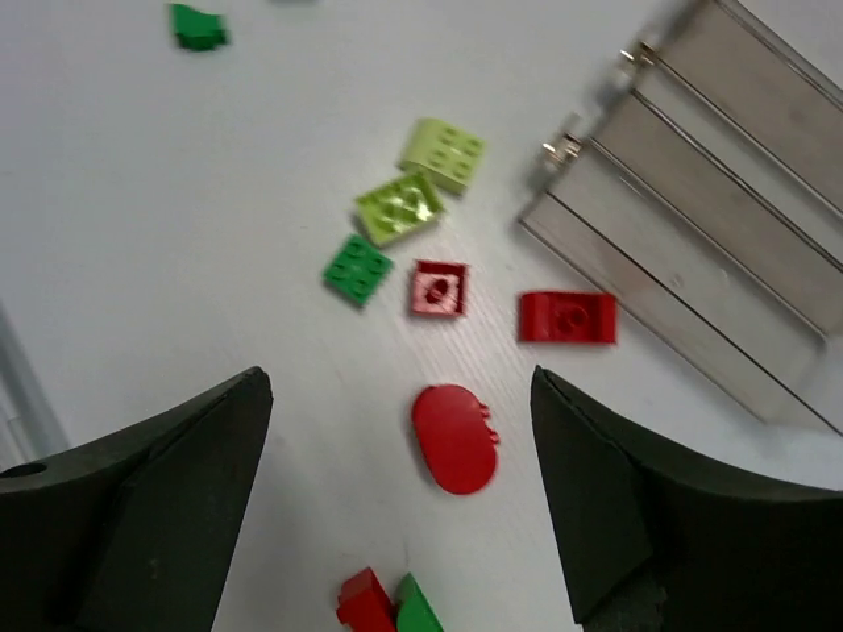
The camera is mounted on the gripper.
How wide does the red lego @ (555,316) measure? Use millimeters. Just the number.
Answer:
30
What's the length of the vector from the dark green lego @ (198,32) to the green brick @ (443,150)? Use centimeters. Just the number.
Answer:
16.7
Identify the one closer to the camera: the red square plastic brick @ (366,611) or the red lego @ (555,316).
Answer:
red square plastic brick
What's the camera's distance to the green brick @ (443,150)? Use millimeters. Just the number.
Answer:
314
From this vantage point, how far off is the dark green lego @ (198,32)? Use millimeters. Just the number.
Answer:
313
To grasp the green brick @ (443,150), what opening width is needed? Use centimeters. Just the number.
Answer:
4.5
